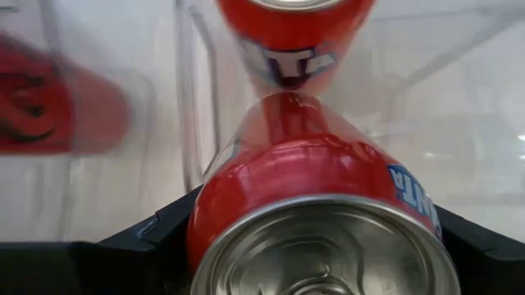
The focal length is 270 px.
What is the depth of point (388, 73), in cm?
20.6
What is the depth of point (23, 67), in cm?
11.7
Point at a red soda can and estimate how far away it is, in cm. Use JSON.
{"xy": [314, 222], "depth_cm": 6.2}
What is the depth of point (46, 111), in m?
0.13
